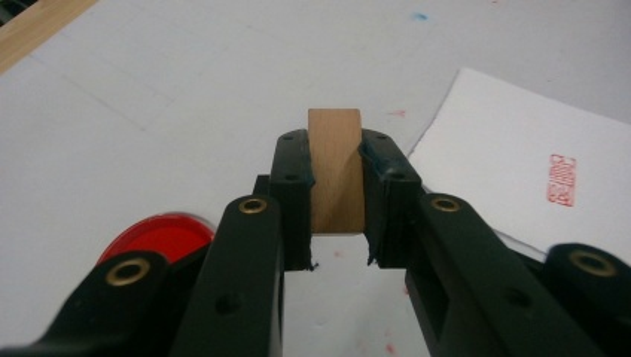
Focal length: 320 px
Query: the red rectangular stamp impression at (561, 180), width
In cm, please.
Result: 1.4 cm.
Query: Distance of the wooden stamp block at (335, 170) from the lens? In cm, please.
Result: 10.2 cm.
